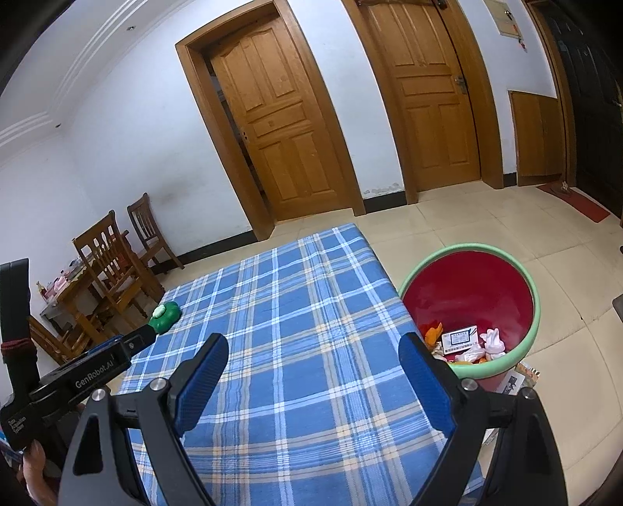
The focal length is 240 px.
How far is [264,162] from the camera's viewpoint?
2.003 metres

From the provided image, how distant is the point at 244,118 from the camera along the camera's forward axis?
5.772 ft

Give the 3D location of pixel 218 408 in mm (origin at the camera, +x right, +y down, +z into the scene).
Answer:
(-124, 181, 260)

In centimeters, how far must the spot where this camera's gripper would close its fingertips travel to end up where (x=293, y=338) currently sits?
20.6

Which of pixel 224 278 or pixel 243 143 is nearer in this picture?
pixel 224 278

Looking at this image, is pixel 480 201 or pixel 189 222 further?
pixel 189 222

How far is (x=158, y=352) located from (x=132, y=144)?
2322 millimetres

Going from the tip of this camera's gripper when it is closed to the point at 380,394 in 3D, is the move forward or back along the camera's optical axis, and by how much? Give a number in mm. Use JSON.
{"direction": "forward", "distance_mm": 88}

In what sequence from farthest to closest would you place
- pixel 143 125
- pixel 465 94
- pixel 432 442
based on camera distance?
1. pixel 143 125
2. pixel 465 94
3. pixel 432 442

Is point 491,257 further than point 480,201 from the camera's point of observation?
No

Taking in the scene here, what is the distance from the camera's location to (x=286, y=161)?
1.952 m

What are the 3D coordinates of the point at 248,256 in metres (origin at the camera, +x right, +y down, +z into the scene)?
(-0.542, -0.119, 1.988)

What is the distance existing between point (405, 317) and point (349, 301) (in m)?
0.090

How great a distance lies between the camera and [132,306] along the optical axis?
196.2 cm

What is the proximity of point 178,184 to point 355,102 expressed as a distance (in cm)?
164.6

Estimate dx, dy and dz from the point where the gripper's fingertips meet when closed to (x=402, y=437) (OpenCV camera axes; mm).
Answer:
(82, 117, 40)

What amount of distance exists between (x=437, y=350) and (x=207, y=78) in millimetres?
2362

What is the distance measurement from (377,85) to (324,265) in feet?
5.212

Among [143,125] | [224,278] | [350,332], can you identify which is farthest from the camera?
[143,125]

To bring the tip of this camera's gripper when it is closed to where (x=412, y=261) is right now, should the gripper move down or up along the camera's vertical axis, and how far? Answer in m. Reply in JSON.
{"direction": "up", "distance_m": 0.088}

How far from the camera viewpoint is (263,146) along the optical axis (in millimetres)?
1904

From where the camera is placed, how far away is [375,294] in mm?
339

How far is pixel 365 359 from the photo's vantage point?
0.846 feet

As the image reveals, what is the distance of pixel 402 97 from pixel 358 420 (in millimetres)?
2076

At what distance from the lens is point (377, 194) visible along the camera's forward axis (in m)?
1.774

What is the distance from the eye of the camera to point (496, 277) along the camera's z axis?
33.8 centimetres

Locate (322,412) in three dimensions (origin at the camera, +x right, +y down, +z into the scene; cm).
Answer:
(1.1, 14.9, 22.1)
